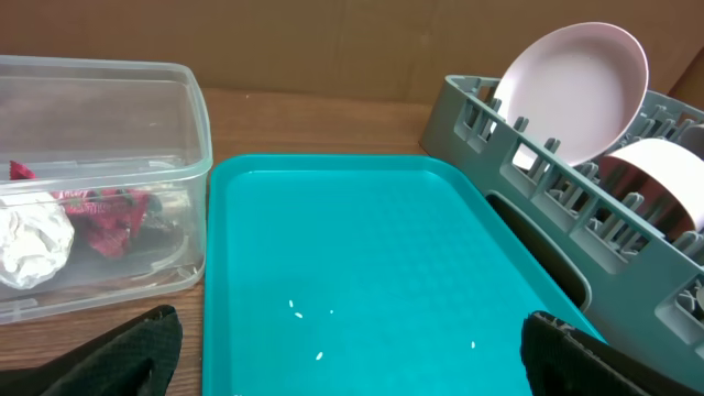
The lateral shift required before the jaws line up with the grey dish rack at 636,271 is 22.4 cm right.
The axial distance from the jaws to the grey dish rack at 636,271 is 15.5 cm.
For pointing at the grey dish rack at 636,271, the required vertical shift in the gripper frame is down.
